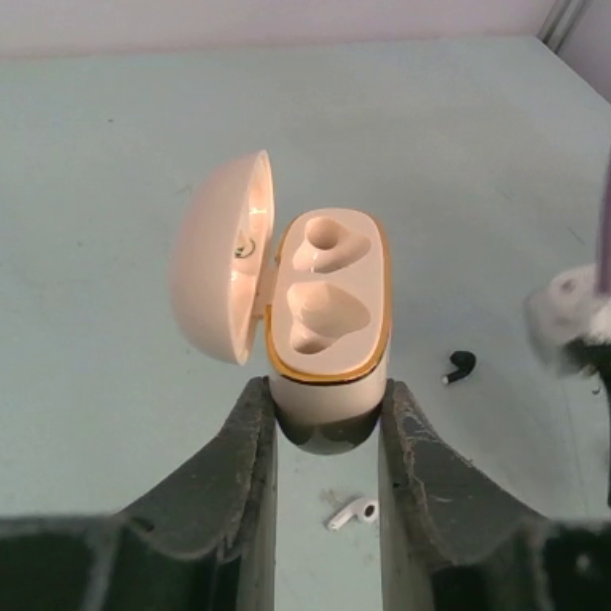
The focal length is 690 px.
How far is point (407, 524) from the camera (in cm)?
8.4
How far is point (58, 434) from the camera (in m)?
0.372
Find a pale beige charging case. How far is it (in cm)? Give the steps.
Location: (316, 292)
Edges: (193, 195), (385, 378)
Size in the image = sqrt((385 - 193)**2 + (378 - 195)**2) = 265 px
True size ~ 4.7 cm
Distance from the camera = focal length * true size / size in the image = 690 * 4.7 / 265 = 12.2 cm
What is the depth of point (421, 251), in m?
0.561
